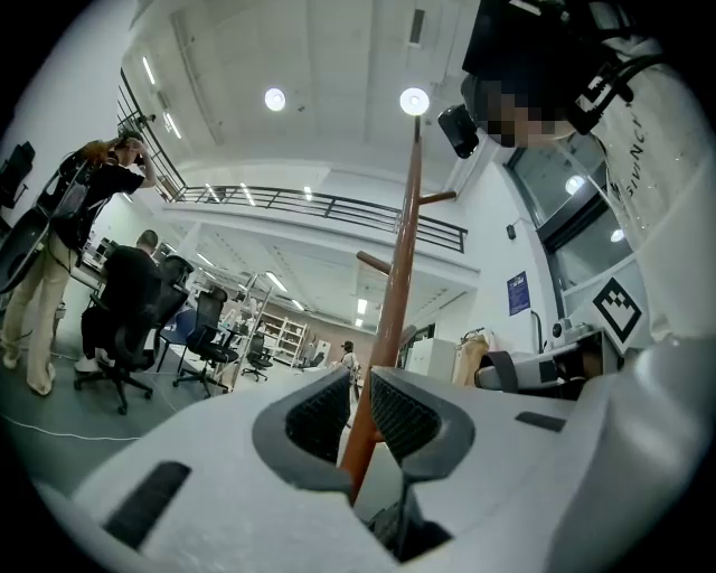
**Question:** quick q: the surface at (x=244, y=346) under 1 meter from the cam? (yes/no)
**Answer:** no

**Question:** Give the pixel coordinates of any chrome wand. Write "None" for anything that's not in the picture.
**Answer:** None

